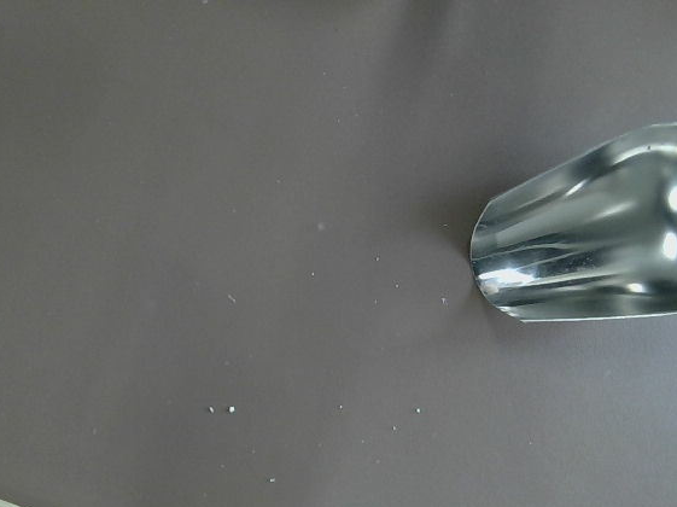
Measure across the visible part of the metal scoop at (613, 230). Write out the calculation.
Physical size ≈ 9.2 cm
Edge pixels: (608, 140), (619, 317)
Size in the image = √((619 − 608)² + (317 − 140)²) = 177 px
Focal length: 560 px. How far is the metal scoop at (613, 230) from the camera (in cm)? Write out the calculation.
Depth = focal length × physical size / size in the image = 560 × 9.2 / 177 = 29.1 cm
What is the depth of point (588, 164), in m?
0.293
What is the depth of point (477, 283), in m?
0.313
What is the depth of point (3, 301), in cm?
30.5
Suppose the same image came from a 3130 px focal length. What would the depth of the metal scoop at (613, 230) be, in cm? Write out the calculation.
Depth = focal length × physical size / size in the image = 3130 × 9.2 / 177 = 162.7 cm
